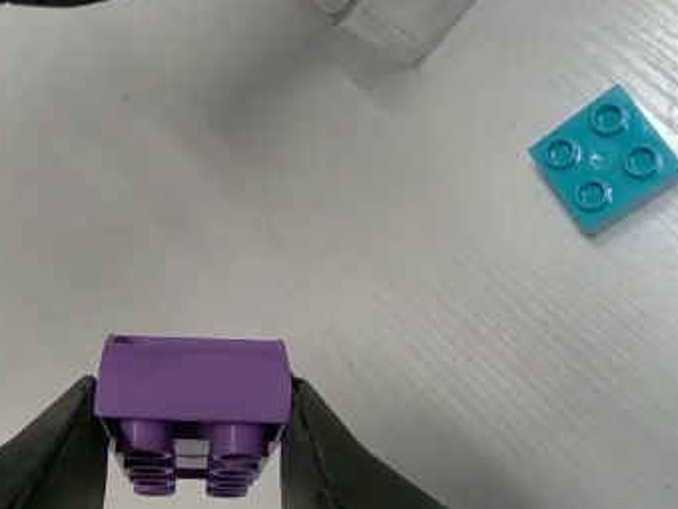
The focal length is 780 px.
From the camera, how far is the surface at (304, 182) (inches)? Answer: approx. 12.3 inches
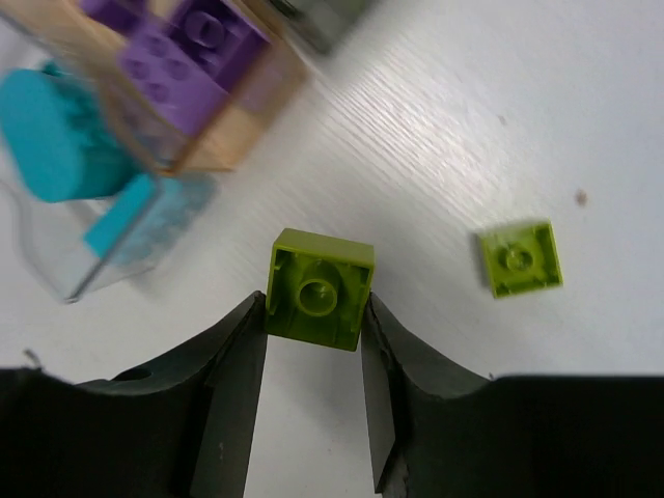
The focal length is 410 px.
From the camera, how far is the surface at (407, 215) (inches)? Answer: approx. 8.6 inches
